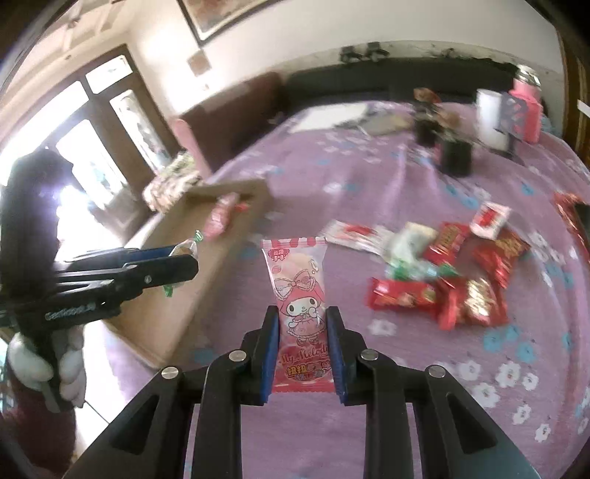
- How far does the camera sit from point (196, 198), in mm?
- Point (196, 198) is at a depth of 404 millimeters.
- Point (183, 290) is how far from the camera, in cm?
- In this image, the depth of point (183, 290) is roughly 27.3 centimeters.
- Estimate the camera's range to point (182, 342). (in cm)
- Looking through the camera, point (182, 342) is about 19.5 centimeters away.
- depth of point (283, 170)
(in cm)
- Along the camera's viewing axis, point (283, 170) is 40.3 centimeters out.
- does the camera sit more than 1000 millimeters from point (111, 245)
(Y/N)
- Y.
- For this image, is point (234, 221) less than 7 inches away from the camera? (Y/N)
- N.
